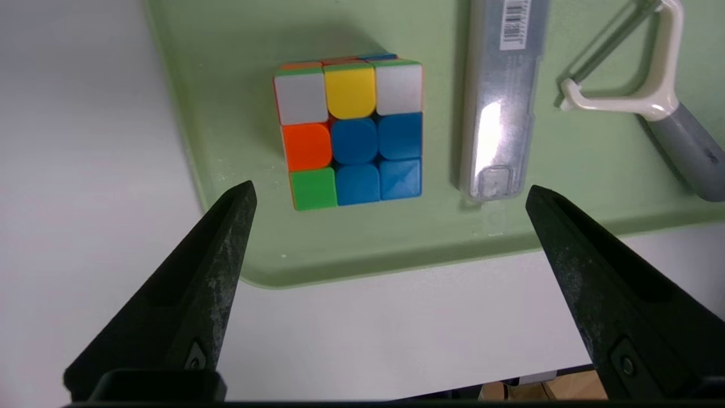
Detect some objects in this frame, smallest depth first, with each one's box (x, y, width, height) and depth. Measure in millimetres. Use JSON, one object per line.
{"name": "rubik's cube", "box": [274, 54, 149, 157], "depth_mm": 141}
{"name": "green tray", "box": [147, 0, 578, 288], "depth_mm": 173}

